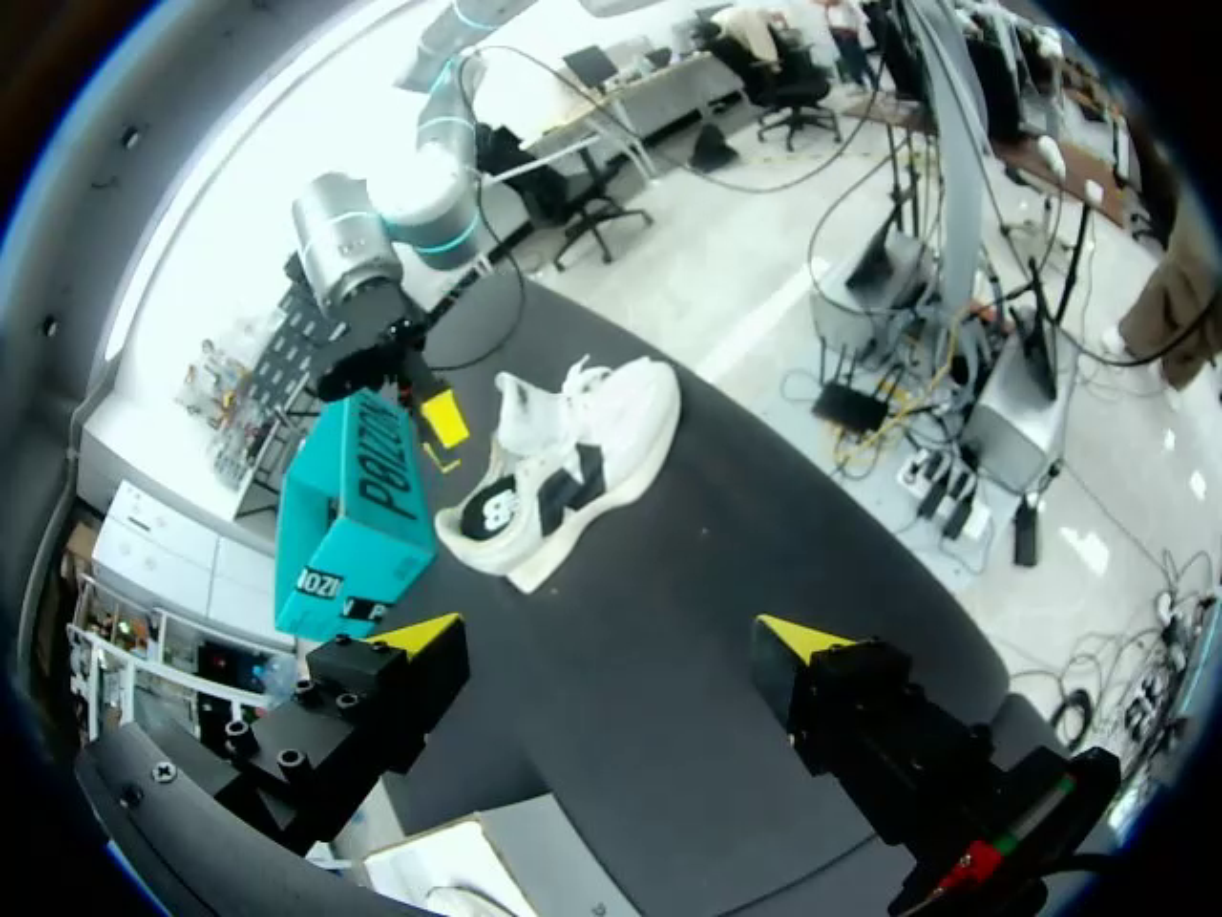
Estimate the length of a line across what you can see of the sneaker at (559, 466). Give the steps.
True span ≈ 24.2 cm
Edges: (511, 580), (602, 368)
Apparent span = √((602 - 511)² + (580 - 368)²) = 231 px
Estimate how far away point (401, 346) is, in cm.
30.5
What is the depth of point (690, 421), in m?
0.42
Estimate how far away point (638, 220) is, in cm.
218.6
